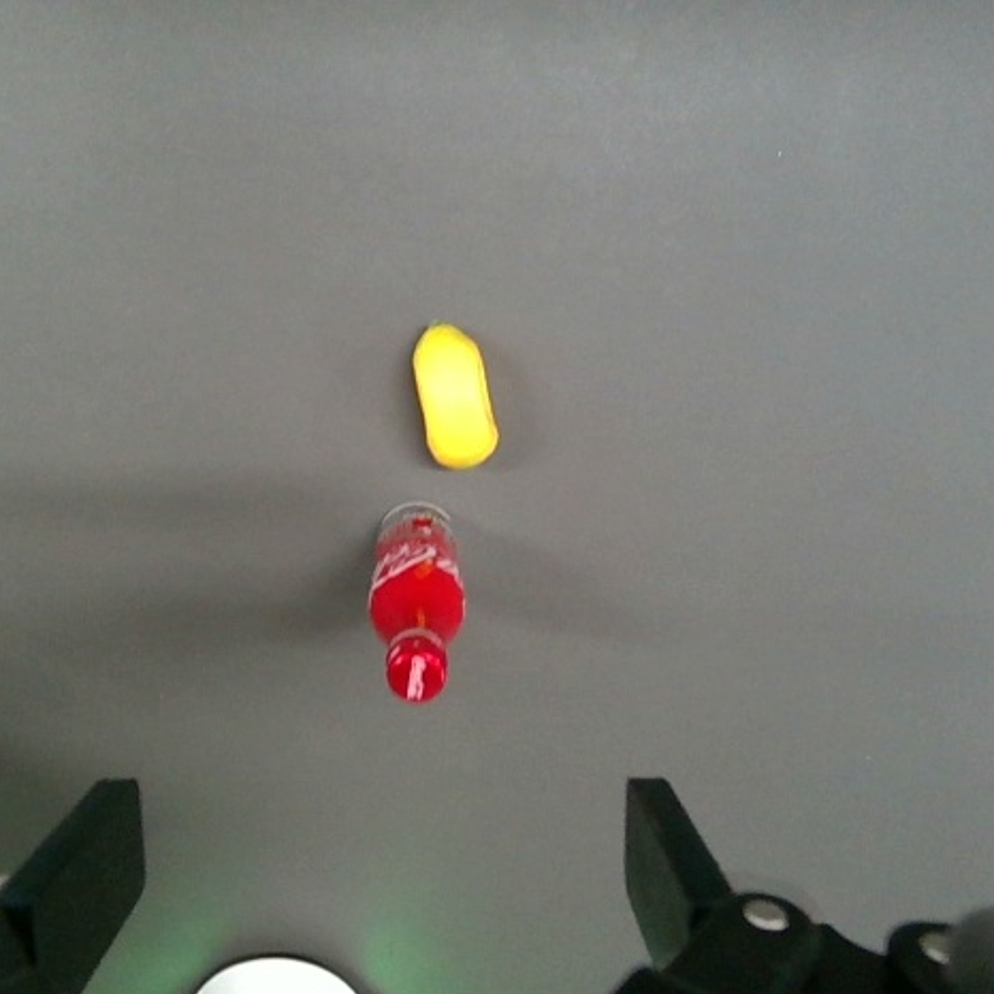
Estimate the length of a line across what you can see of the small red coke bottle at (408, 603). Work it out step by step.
Actual size ≈ 4.9 cm
Endpoints: (370, 603), (463, 603)
Apparent size = 463 - 370 = 93 px
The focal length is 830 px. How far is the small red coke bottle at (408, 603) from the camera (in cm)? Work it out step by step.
Distance from the camera = focal length · actual size / apparent size = 830 · 4.9 / 93 = 43.7 cm
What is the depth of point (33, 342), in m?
0.496
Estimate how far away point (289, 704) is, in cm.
57.5
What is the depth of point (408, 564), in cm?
43.2
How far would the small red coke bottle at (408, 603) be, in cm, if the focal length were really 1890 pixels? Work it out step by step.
Distance from the camera = focal length · actual size / apparent size = 1890 · 4.9 / 93 = 99.6 cm
